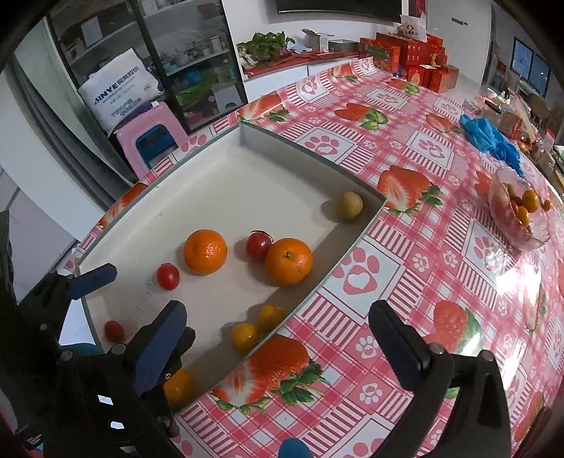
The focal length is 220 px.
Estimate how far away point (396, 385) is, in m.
0.126
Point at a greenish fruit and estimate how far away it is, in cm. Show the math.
Position in the image: (349, 206)
Endpoints: (339, 197), (358, 216)
Span in pixels = sqrt((358 - 339)**2 + (216 - 197)**2) = 27 px
Physical span ~ 2.4 cm
Distance = focal length * physical span / span in pixels = 220 * 2.4 / 27 = 19.6 cm
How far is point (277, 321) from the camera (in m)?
0.149
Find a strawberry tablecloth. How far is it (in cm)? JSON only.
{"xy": [405, 268], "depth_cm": 17.2}
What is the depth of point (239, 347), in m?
0.143
